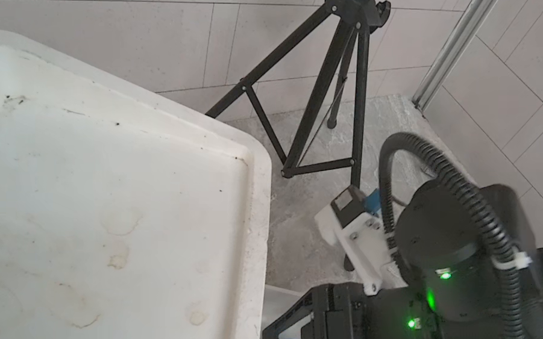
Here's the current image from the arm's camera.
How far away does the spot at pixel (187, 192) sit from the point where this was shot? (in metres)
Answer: 0.282
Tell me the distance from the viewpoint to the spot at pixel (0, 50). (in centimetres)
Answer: 27.9
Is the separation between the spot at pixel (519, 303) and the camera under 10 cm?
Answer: no
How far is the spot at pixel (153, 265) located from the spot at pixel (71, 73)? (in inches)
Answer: 5.2
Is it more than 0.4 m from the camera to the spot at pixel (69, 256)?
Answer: no
